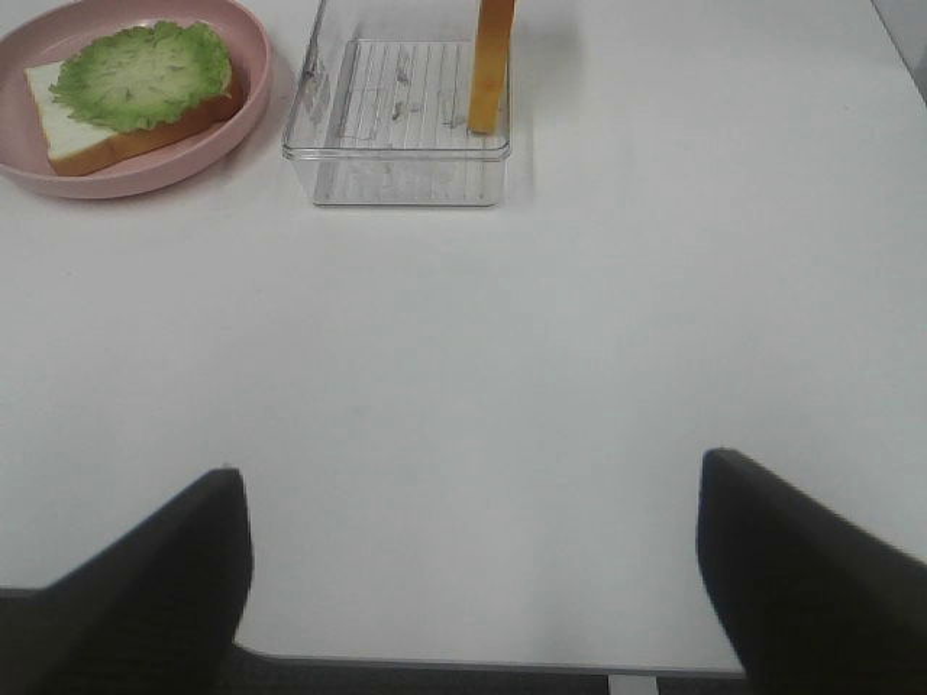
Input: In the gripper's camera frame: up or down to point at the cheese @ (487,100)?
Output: Up
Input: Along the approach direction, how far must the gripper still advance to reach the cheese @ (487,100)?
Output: 14.8 in
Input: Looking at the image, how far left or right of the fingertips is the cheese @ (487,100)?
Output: Right: 0.9 in
